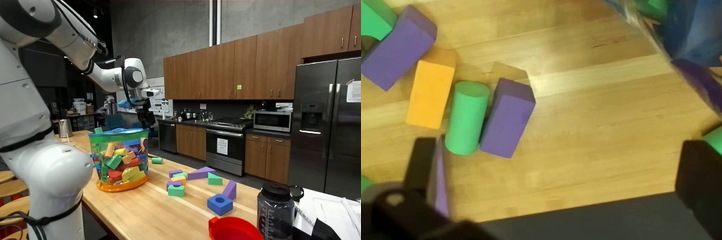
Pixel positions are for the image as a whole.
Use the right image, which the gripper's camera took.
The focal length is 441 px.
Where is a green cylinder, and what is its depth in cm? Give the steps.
Position in the image: (466, 118)
Edge pixels: (460, 154), (473, 81)
Apparent size = √((473 - 460)² + (154 - 81)²) = 74 px
True size ≈ 8.1 cm
Distance from the camera = focal length × true size / apparent size = 441 × 8.1 / 74 = 48.3 cm
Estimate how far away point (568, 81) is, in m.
0.482
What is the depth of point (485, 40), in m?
0.458
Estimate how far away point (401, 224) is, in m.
0.103
